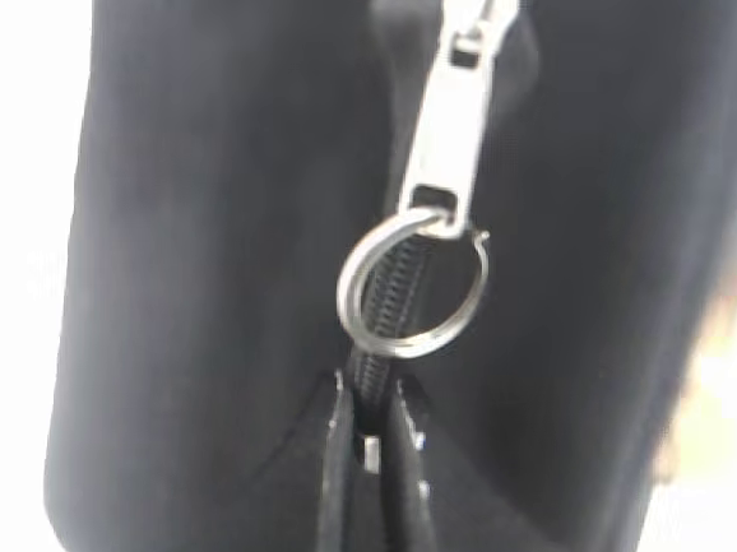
What distance is point 270,474 from the camera at, in cm? No need to be exact. Return JSON.
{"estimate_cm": 8}

Tell which is farther away: point 13,548 or point 311,474. Return JSON.
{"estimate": "point 13,548"}

Which of point 425,528 and point 58,515 is at the greater distance from the camera? Return JSON.
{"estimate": "point 58,515"}

Find the depth of point 466,511. Use cm. No need to be exact. Return JSON.
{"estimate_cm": 8}

Depth of point 386,474 from the viewer, in cm? No need to be exact. Return JSON.
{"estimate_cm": 9}

